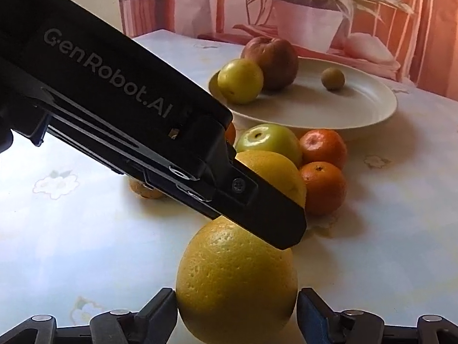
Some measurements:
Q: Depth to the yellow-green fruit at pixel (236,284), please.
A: about 4.6 in
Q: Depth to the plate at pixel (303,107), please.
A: about 14.1 in
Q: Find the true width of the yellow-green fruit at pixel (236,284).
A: about 1.8 in
